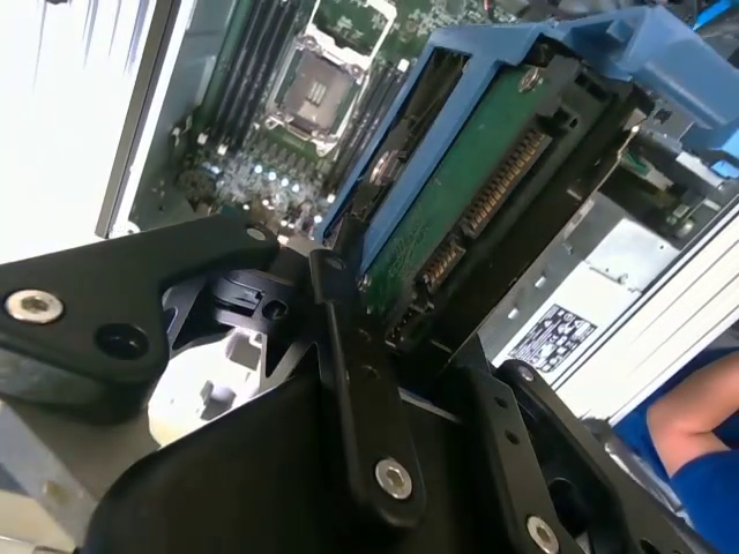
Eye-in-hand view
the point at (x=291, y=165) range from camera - 47 cm
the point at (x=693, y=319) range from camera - 39 cm
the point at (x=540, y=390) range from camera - 12 cm
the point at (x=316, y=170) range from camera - 47 cm
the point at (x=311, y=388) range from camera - 8 cm
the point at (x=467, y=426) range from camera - 9 cm
